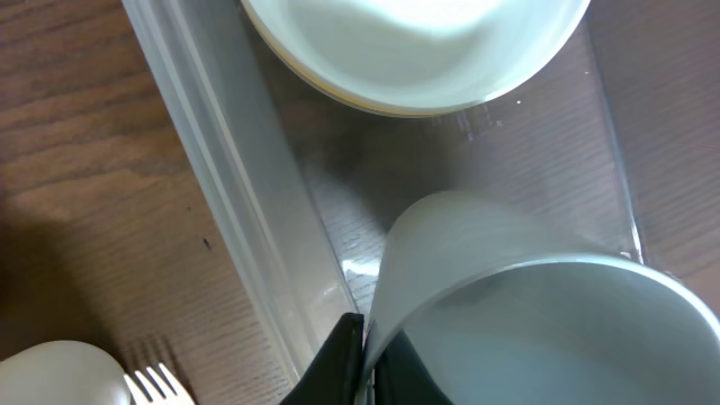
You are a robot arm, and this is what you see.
**At what distance from the camera does the surface at column 296, row 273 appear (cm)? Round it.**
Roughly 18 centimetres.

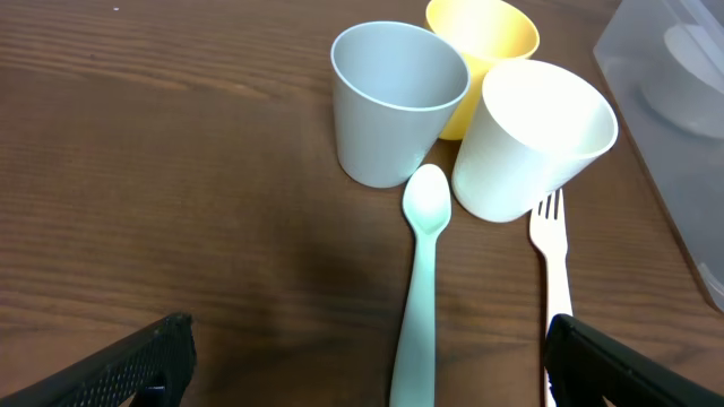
**At what distance from the camera does the surface at column 25, row 263 appear (cm)? Round it.**
Roughly 19 centimetres.

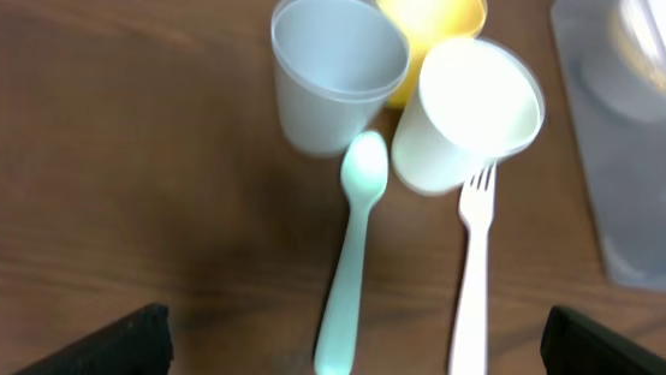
**At what distance from the camera does the surface at column 285, row 115 appear (cm)? Round it.**
Roughly 25 centimetres.

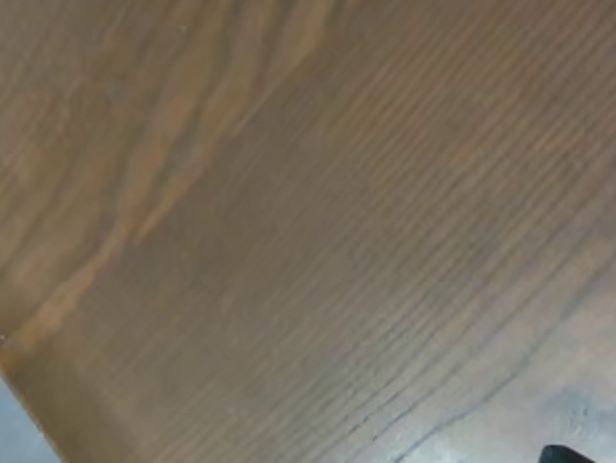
**At what distance from the camera does the surface at column 413, row 454 appear (cm)? Round it.**
Roughly 30 centimetres.

